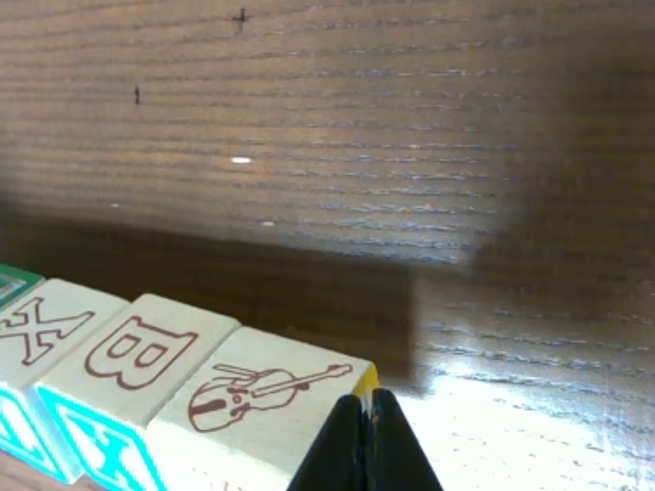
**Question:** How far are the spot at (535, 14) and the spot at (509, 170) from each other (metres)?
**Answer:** 0.032

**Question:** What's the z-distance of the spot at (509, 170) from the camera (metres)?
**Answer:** 0.118

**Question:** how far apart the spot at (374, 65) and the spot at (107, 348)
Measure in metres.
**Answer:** 0.085

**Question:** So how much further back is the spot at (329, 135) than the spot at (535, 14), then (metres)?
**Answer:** 0.021

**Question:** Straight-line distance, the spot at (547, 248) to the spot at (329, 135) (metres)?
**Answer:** 0.055

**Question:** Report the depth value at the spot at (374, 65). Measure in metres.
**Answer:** 0.127

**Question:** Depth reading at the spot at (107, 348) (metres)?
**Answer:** 0.122

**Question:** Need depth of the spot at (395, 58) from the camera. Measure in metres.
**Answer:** 0.125

